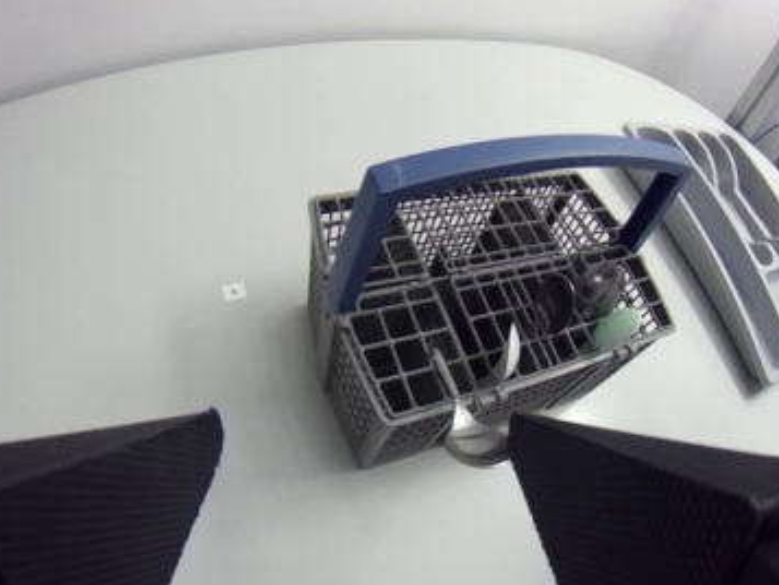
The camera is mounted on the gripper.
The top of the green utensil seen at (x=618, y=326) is 0.145 m above the table.
